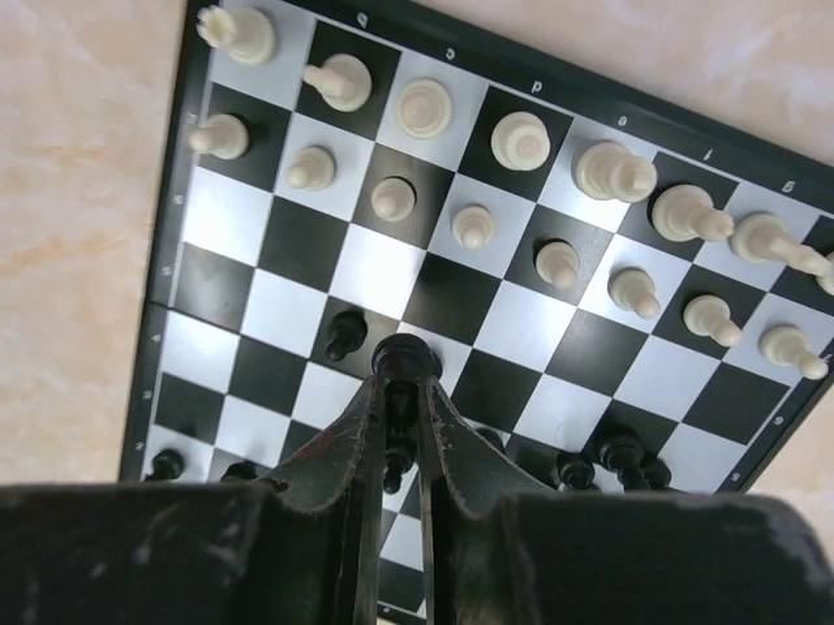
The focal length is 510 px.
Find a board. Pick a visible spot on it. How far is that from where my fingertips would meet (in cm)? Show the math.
Where the fingertips would meet: pixel (404, 386), depth ≈ 14.9 cm
Board: pixel (258, 259), depth ≈ 20.6 cm
Ahead = object depth - fingertip depth = 20.6 - 14.9 = 5.7 cm
Right of the fingertips ≈ -6.0 cm
Down from the fingertips ≈ -4.3 cm
Straight-line distance = sqrt(ahead^2 + right^2 + down^2) = sqrt(5.7^2 + (-6.0)^2 + (-4.3)^2) = 9.3 cm
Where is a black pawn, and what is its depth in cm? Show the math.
Location: (348, 328)
Opposite edges: (329, 335), (365, 335)
Apparent size = 365 - 329 = 36 px
Physical size ≈ 1.5 cm
Depth = focal length * physical size / apparent size = 510 * 1.5 / 36 = 21.2 cm
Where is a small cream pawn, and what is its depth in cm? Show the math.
Location: (783, 345)
Opposite edges: (771, 330), (811, 379)
Apparent size = sqrt((811 - 771)^2 + (379 - 330)^2) = 63 px
Physical size ≈ 2.3 cm
Depth = focal length * physical size / apparent size = 510 * 2.3 / 63 = 18.6 cm
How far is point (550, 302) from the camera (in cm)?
20.0
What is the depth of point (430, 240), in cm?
19.6
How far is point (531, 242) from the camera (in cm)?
19.2
